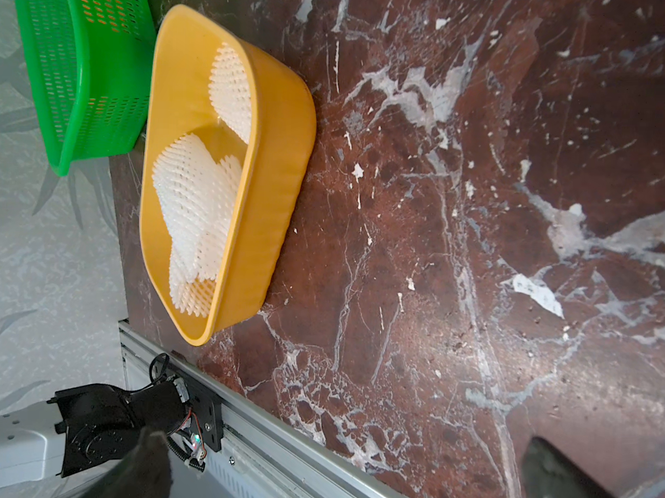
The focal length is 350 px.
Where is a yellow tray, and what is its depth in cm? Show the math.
Location: (275, 154)
Edges: (211, 335), (239, 39)
Span in pixels = √((239 − 211)² + (335 − 39)²) = 297 px
Physical span ≈ 20.7 cm
Depth = focal length × physical span / span in pixels = 350 × 20.7 / 297 = 24.4 cm
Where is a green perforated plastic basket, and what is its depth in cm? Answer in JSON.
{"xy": [87, 29], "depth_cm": 35.3}
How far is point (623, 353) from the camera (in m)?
0.16
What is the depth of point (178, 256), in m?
0.32
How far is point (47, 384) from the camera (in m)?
0.65
